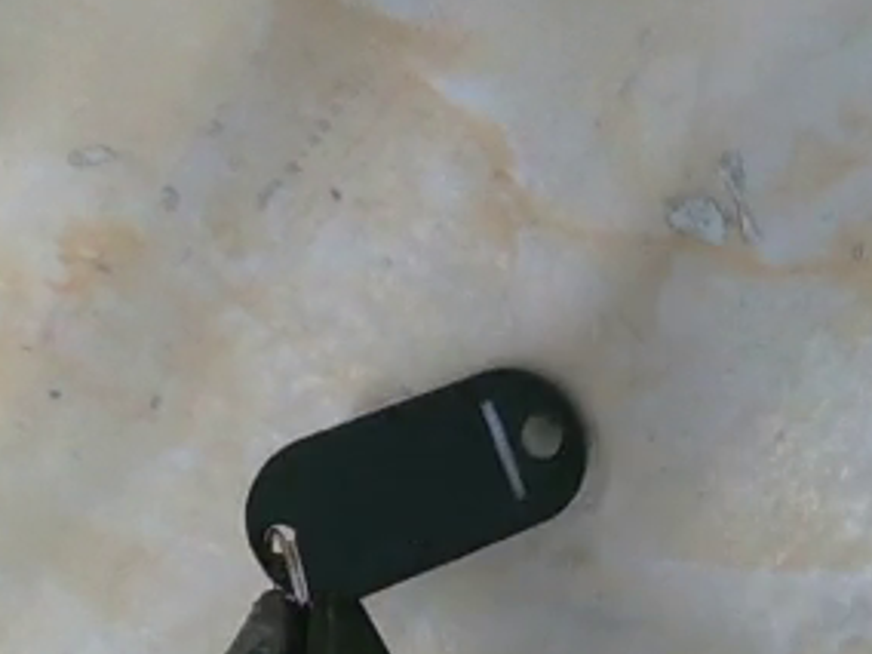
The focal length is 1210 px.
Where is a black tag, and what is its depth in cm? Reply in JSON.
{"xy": [425, 483], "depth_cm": 15.9}
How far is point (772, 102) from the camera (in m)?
0.15
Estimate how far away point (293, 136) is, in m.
0.17
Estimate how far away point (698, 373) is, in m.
0.16
